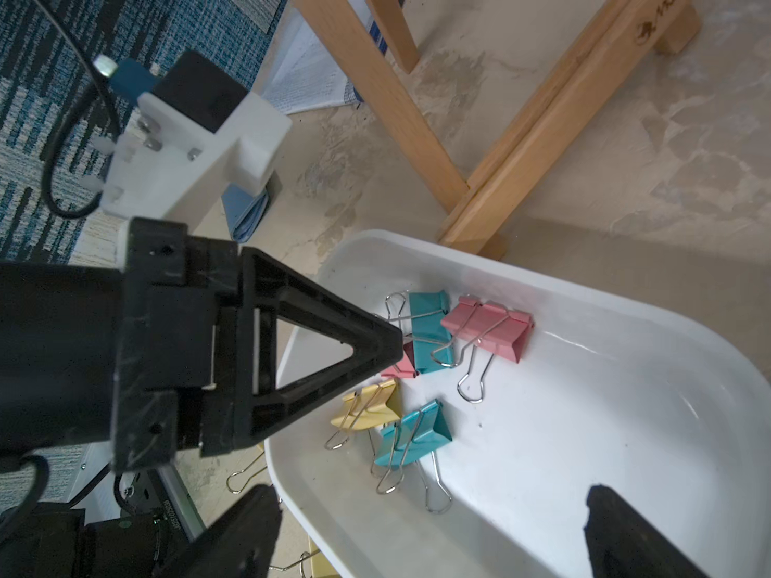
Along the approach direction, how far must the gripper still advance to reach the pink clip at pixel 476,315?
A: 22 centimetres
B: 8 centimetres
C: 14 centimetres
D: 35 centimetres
C: 14 centimetres
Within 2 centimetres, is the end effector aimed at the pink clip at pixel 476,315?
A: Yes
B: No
B: No
